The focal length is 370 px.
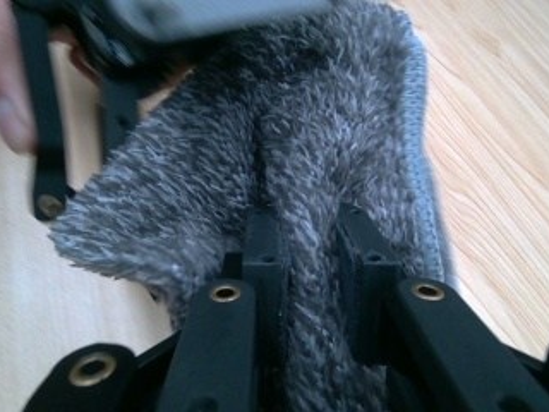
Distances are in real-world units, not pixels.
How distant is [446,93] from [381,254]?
0.269 meters

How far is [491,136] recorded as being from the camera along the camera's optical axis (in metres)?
0.283

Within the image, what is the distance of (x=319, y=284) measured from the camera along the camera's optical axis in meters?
0.086

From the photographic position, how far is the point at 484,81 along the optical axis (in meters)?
0.316

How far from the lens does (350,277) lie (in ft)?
0.262

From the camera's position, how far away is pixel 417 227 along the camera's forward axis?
9.9 cm

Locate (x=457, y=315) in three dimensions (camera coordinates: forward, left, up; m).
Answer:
(0.064, -0.031, -0.019)

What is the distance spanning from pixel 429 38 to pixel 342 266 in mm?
319

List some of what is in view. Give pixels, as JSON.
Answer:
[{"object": "grey fluffy cloth", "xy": [314, 110]}]

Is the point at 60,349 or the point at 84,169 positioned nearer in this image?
the point at 60,349

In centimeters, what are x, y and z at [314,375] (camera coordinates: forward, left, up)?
(7.9, -0.9, -3.6)

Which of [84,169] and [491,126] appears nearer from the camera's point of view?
[84,169]

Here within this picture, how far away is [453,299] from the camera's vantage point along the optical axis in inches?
2.69

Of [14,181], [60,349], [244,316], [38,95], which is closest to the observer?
[244,316]

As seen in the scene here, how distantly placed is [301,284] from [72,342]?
0.126 metres

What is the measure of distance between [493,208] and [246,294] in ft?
0.766

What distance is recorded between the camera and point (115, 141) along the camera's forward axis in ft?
0.304

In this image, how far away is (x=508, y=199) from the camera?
0.253 m
